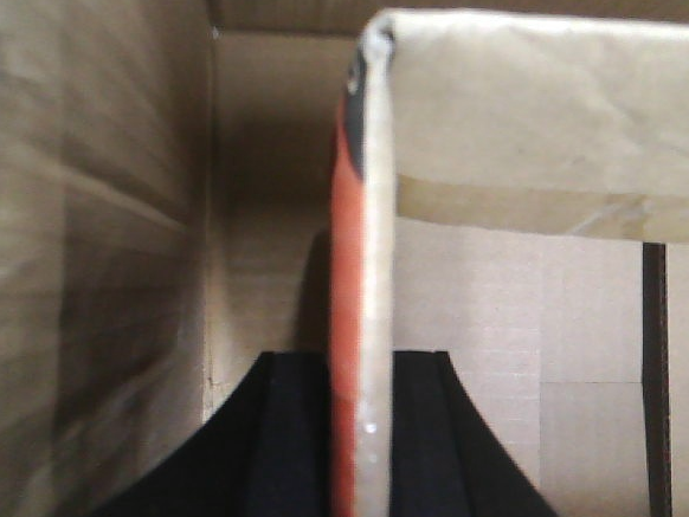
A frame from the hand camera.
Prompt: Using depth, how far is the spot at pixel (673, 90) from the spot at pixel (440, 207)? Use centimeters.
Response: 7.9 cm or so.

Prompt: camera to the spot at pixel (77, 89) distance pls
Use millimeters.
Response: 97 mm.

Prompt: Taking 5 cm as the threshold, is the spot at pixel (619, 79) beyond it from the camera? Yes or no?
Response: Yes.

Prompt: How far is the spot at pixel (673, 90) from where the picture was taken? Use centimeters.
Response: About 9.5 cm.

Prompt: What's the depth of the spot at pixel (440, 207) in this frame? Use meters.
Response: Approximately 0.168 m.

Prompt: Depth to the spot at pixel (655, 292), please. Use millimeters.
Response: About 286 mm from the camera.

